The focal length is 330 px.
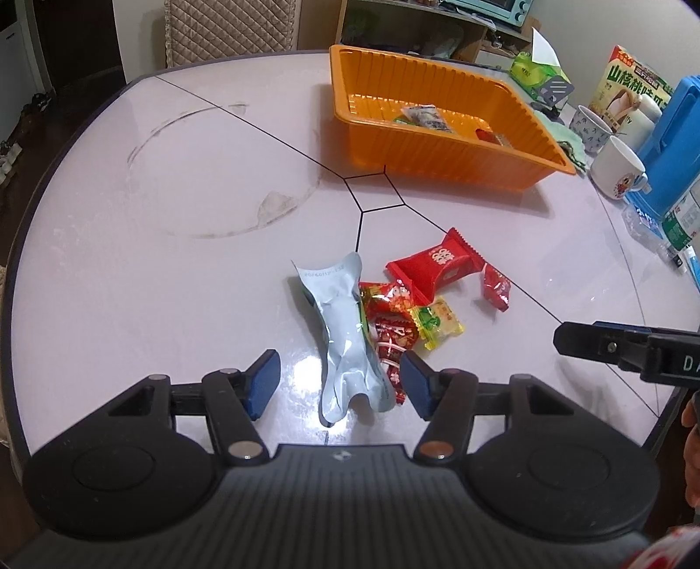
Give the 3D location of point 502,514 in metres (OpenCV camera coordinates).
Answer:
(0.027, 0.040, 0.039)

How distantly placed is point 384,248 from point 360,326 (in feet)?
0.29

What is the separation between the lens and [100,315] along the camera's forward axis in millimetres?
199

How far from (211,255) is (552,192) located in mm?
423

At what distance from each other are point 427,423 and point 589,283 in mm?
259

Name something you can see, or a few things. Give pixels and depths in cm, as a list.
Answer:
- crinkled silver foil pouch [350, 333]: 19.8 cm

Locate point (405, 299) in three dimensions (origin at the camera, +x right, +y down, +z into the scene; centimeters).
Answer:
(4.5, 1.6, 22.6)

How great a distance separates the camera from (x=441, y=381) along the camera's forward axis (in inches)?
3.95

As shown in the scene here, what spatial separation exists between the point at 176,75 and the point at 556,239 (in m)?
0.59

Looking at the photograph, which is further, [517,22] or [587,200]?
[517,22]

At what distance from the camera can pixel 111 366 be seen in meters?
0.18

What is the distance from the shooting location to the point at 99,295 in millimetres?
207

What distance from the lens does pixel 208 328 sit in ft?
0.69

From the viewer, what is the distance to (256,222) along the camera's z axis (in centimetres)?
26.4

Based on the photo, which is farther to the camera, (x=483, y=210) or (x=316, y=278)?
(x=483, y=210)

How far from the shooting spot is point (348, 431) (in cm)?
19.1

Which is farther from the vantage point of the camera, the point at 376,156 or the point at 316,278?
the point at 376,156

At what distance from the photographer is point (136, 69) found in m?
0.93
